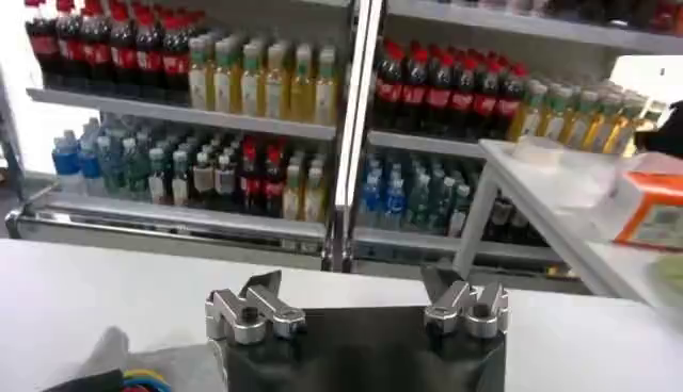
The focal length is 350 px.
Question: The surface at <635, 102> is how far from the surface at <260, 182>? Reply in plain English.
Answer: ~116 cm

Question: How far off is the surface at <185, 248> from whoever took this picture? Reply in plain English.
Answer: Somewhere near 118 cm.

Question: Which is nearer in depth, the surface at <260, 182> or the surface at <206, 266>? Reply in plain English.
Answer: The closer one is the surface at <206, 266>.

